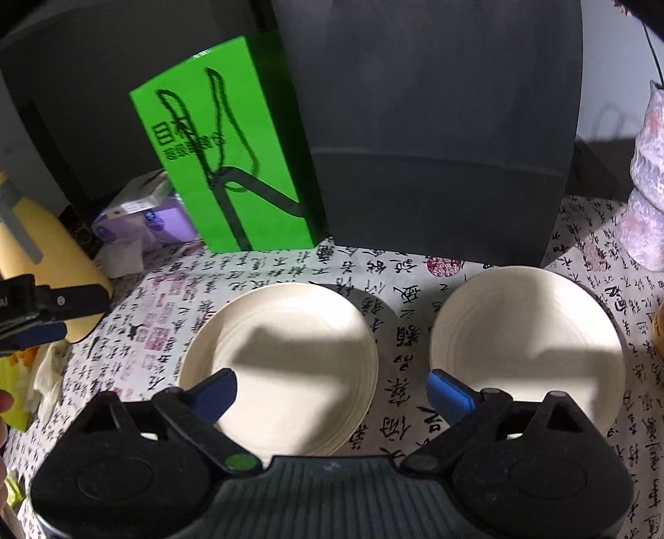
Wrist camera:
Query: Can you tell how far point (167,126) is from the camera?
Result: 28.4 centimetres
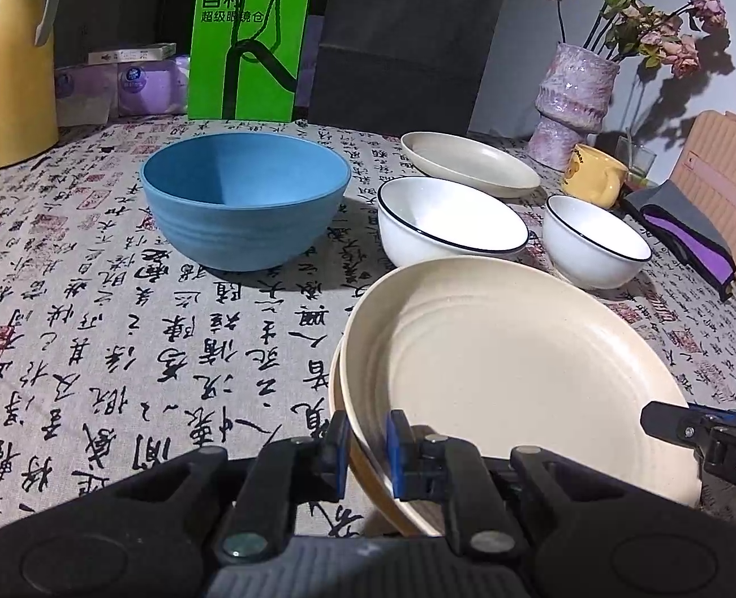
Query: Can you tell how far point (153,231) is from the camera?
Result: 32.3 centimetres
